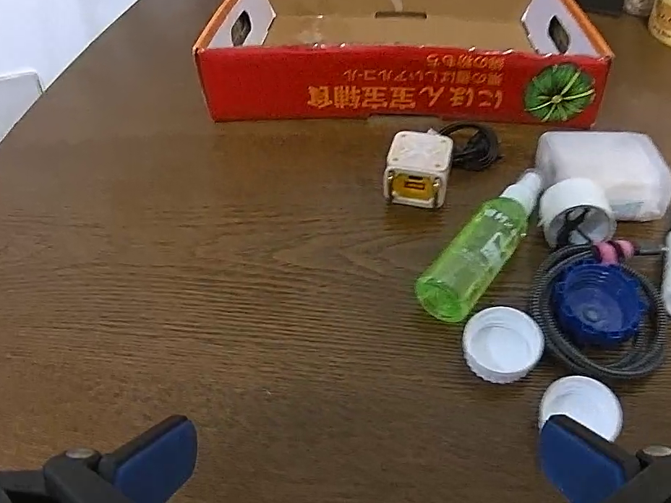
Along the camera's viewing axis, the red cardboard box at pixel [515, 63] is 37.5 cm out.
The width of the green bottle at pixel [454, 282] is 3.1 cm.
